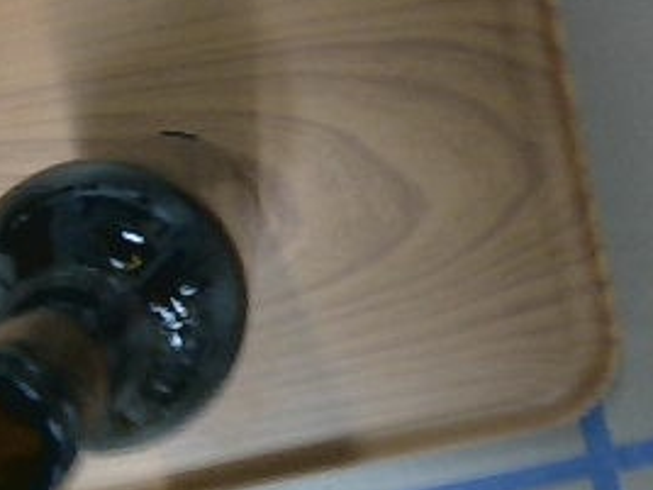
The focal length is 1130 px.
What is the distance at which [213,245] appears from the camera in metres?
0.264

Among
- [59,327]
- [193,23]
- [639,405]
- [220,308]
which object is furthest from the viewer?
[639,405]

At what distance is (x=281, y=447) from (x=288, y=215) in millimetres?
90

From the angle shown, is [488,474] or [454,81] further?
[488,474]

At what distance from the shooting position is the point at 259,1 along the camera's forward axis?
0.404 meters

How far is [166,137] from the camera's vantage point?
0.411 m

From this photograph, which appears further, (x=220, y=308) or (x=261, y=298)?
(x=261, y=298)

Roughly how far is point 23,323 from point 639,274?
28.6 cm

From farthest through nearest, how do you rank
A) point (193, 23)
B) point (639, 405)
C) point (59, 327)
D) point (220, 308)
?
1. point (639, 405)
2. point (193, 23)
3. point (220, 308)
4. point (59, 327)

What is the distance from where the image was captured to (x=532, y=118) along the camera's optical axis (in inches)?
16.29

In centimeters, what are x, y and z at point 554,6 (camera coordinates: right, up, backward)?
(8.0, 8.5, -40.5)

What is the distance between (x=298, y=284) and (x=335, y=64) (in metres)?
0.082

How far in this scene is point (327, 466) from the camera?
1.431 ft

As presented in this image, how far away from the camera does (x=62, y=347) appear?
195mm

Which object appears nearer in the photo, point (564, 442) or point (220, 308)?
point (220, 308)

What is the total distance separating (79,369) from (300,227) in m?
0.230

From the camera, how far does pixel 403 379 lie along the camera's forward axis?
43.0 centimetres

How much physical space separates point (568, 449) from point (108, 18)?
0.237 metres

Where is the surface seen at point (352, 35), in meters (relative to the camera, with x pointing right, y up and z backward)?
(0.009, 0.076, -0.407)

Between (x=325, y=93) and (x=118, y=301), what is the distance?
19.2 cm

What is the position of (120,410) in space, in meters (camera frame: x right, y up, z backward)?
(-0.045, -0.036, -0.244)

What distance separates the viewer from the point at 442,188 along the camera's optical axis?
418 millimetres

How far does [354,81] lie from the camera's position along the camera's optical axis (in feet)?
1.344
